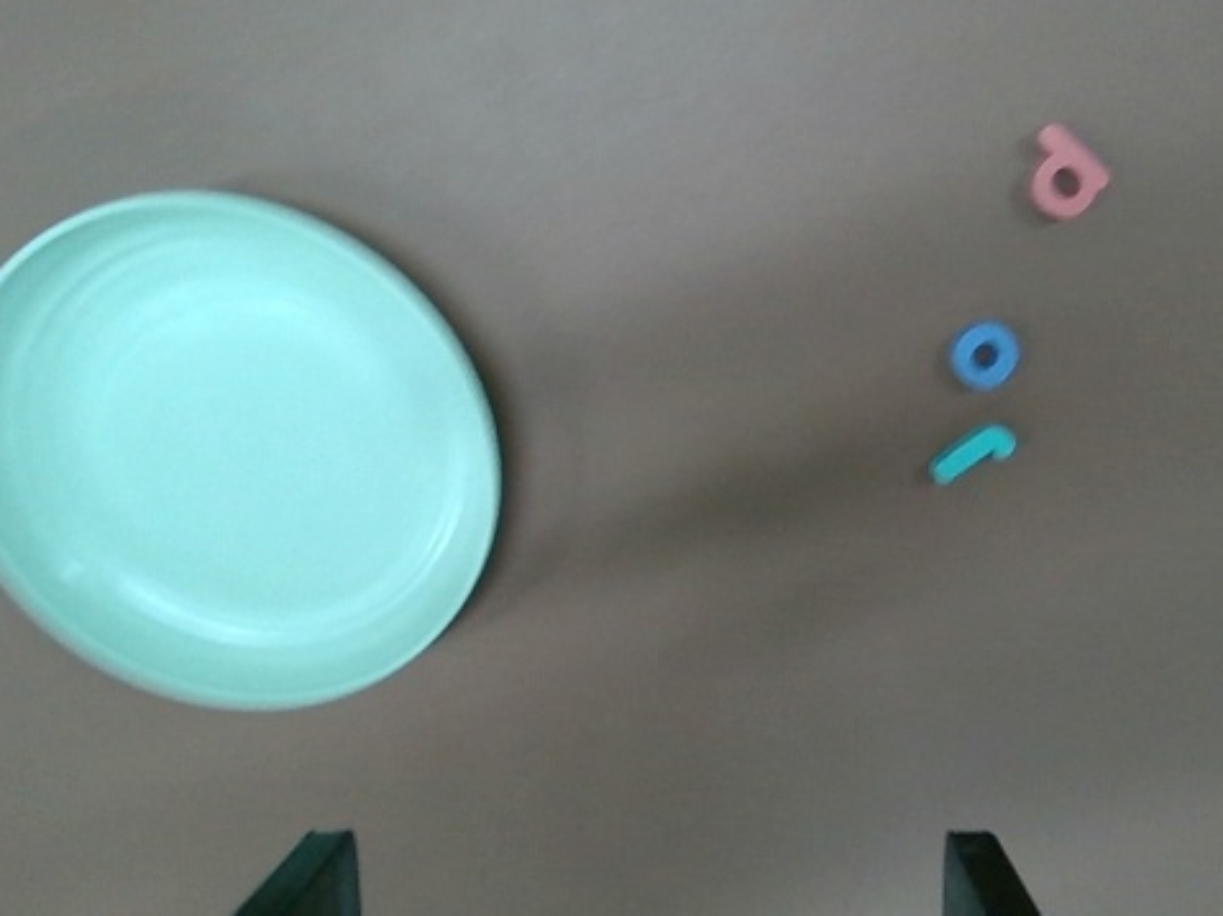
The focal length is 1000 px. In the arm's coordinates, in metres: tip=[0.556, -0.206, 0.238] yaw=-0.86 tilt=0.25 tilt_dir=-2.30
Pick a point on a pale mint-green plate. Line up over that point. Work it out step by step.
Pale mint-green plate: at (223, 441)
Where the gripper would land: (668, 430)
Error right in the picture ≈ -0.172 m
Error up in the picture ≈ 0.003 m
Picture right, in the arm's axes = (cos(yaw), sin(yaw)) = (cos(-0.86), sin(-0.86)) = (0.652, -0.758)
Picture up, in the arm's axes = (-sin(yaw), cos(yaw)) = (0.758, 0.652)
Move = error right × picture right + error up × picture up = -0.172 × (0.652, -0.758) + 0.003 × (0.758, 0.652) = (-0.110, 0.132) m
New position = tip + move = (0.556, -0.206) + (-0.110, 0.132) = (0.446, -0.074) m
Length of the move = √((-0.110)² + 0.132²) = 0.172 m
Lined up before the move (within 0.02 m)? 0.172 ≥ 0.02, so no
